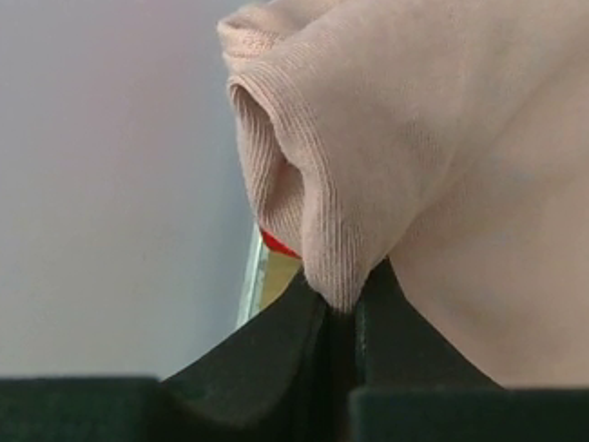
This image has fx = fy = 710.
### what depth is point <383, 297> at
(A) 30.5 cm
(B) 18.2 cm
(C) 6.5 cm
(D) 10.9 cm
(D) 10.9 cm

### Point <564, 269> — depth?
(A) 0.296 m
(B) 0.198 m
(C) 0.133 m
(B) 0.198 m

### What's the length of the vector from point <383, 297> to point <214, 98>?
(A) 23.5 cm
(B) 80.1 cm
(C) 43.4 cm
(C) 43.4 cm

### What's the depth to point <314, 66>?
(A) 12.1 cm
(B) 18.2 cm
(A) 12.1 cm

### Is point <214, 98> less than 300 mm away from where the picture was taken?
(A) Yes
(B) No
(B) No

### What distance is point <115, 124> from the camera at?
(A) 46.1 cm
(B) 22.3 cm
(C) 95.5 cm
(A) 46.1 cm

